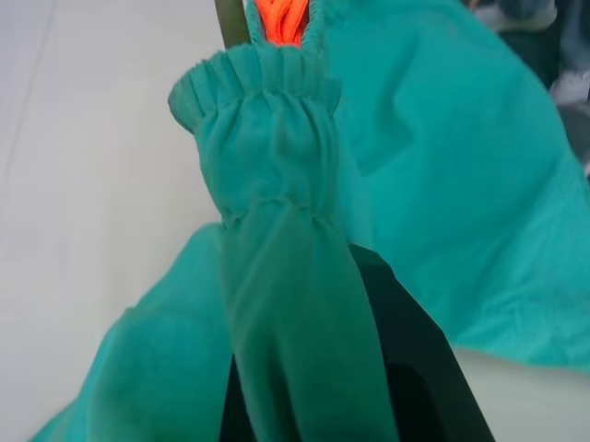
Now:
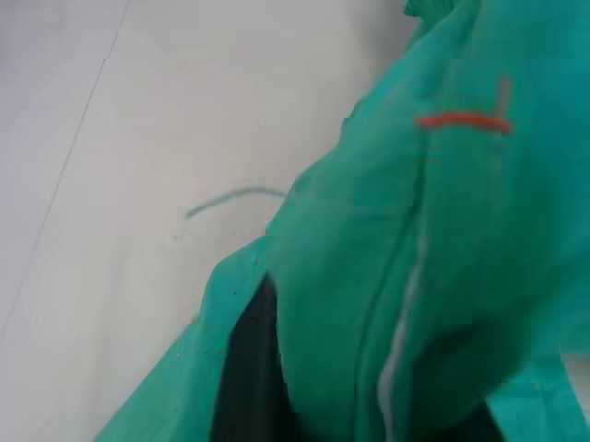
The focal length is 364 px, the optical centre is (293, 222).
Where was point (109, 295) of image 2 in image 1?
[64, 250]
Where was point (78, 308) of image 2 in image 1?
[39, 263]
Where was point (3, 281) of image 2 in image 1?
out of view
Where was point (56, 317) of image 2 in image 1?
[21, 271]
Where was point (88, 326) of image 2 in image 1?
[49, 276]
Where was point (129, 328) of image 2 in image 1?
[82, 275]
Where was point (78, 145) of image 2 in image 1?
[29, 122]
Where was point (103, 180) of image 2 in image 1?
[54, 154]
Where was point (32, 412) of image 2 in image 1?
[8, 345]
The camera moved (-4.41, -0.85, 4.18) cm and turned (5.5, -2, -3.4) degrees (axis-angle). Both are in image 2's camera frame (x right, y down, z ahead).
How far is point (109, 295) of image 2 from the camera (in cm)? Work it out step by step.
In image 1: (64, 250)
Lens distortion: small
Corrected for the turn = (64, 250) rotated by (-5.5, 2, 3.4) degrees = (77, 271)
Parallax in x = 77 - 109 = -32 px
Pixels from centre = 77 - 293 = -216 px
Depth = (focal length * move right - pixels from centre * move ahead) / parallax = (364 * (-4.41) - (-216) * 4.18) / (-32) = (-1605.24 - (-902.88)) / (-32) = -702.36 / (-32) = 21.9 cm
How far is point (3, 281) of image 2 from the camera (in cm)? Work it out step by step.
In image 1: out of view, so can't triangulate
Depth ~ 23.3 cm
